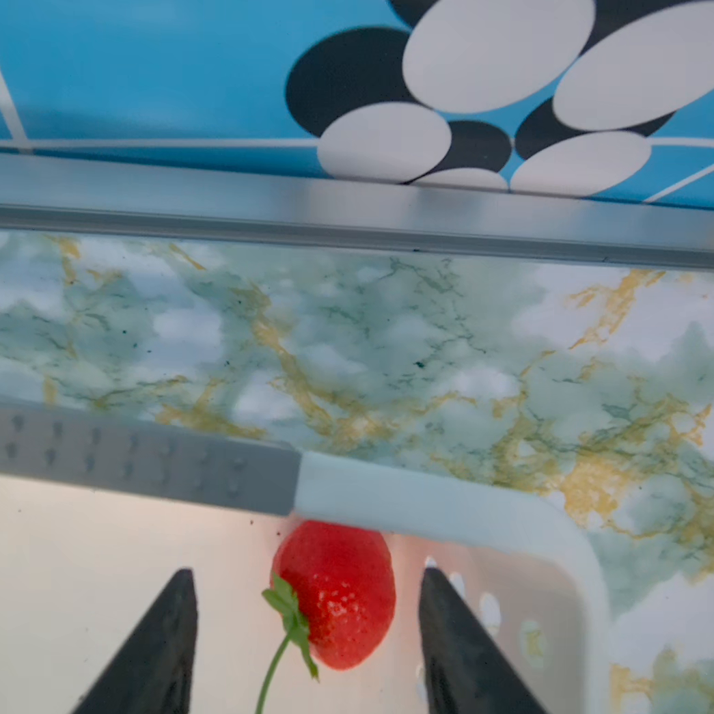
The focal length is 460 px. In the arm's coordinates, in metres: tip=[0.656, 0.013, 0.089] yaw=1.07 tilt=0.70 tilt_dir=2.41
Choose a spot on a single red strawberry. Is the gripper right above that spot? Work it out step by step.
Single red strawberry: at (339, 594)
Where the gripper would land: (261, 535)
Offset right in the image ≈ 0.019 m
Offset up in the image ≈ -0.009 m
Image right, in the arm's axes = (cos(yaw), sin(yaw)) = (cos(1.07), sin(1.07)) = (0.480, 0.877)
Image up, in the arm's axes = (-sin(yaw), cos(yaw)) = (-0.877, 0.480)
Move = offset right × image right + offset up × image up = 0.019 × (0.480, 0.877) + (-0.009) × (-0.877, 0.480) = (0.017, 0.012) m
Target = tip + move = (0.656, 0.013) + (0.017, 0.012) = (0.673, 0.025) m
Length of the move = √(0.017² + 0.012²) = 0.021 m
Lined up (within 0.02 m)? 0.021 ≥ 0.02, so no
